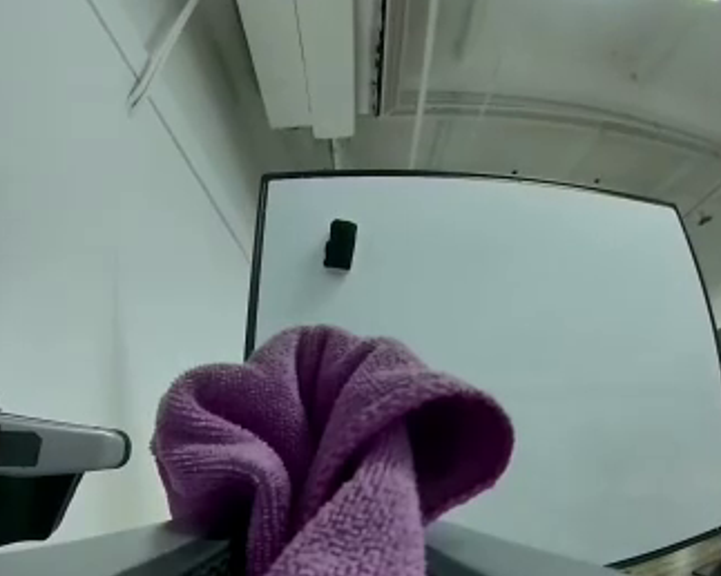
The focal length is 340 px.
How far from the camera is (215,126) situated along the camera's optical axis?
5.435 ft

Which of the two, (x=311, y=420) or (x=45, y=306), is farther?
(x=45, y=306)

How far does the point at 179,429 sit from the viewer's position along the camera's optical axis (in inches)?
3.02

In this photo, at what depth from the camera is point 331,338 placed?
10.3cm

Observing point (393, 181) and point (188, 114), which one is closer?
point (393, 181)

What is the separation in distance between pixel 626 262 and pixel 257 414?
973 mm

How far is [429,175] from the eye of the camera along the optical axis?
81.5cm

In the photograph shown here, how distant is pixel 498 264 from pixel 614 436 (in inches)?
17.35

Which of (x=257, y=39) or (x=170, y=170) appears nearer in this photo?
(x=170, y=170)

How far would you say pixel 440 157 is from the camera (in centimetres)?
315.5

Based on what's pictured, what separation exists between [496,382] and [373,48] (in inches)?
70.17

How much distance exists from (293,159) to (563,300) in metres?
2.699

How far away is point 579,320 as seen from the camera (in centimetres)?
68.6

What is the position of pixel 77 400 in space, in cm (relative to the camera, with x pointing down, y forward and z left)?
(24.3, 59.4, 65.9)

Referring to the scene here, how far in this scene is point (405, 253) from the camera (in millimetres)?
723

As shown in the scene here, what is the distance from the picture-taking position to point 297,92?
5.860ft

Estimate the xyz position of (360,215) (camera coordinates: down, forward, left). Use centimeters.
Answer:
(-16.1, 75.8, -0.1)
